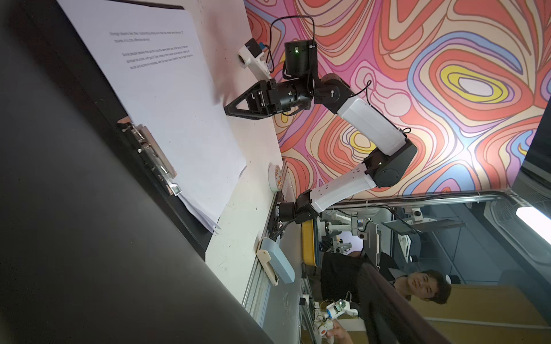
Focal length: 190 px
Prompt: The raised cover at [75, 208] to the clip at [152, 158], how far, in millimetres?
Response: 85 millimetres

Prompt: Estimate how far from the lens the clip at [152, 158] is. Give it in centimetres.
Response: 23.2 centimetres

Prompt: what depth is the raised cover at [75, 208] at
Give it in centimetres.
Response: 16.2 centimetres

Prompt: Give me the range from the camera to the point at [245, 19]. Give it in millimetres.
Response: 617 millimetres

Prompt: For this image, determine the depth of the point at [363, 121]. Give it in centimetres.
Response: 46.4 centimetres

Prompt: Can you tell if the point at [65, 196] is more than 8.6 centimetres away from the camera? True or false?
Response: True

